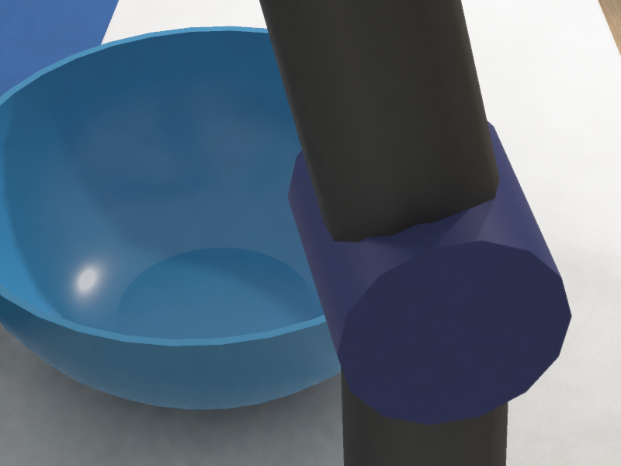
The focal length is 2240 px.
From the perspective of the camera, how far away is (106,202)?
821mm

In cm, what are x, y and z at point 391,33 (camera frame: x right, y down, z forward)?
(1.7, -4.2, 46.9)

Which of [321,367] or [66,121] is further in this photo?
[66,121]

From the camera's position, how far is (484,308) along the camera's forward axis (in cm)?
51.0

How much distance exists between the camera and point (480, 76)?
906mm

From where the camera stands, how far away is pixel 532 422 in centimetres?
75.0

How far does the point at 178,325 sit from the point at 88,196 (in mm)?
65

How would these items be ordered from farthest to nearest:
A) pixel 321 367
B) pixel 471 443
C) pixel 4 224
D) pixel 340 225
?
pixel 4 224 > pixel 321 367 > pixel 471 443 > pixel 340 225

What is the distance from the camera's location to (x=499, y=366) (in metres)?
0.522

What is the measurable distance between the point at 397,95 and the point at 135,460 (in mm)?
293

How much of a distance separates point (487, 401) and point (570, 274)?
28.6cm

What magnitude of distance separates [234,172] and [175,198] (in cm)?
2.4

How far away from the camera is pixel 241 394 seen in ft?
2.338

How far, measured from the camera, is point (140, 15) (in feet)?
3.112

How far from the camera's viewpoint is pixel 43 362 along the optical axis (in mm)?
781

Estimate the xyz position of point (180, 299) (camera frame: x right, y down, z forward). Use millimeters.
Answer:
(-46, 24, 798)

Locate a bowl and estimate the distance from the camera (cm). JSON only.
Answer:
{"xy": [160, 222], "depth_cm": 82.6}

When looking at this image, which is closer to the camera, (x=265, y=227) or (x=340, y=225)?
(x=340, y=225)
